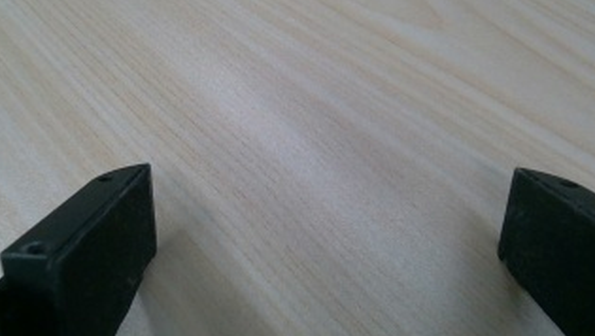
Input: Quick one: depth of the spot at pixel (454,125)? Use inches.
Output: 4.7 in
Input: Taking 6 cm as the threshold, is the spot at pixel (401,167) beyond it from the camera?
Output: Yes
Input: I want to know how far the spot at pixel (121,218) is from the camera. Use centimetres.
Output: 7.1 cm
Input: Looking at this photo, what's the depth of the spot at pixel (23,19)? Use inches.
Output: 5.3 in
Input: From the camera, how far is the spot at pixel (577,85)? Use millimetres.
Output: 127 mm
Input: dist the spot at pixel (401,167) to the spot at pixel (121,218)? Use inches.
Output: 2.8 in
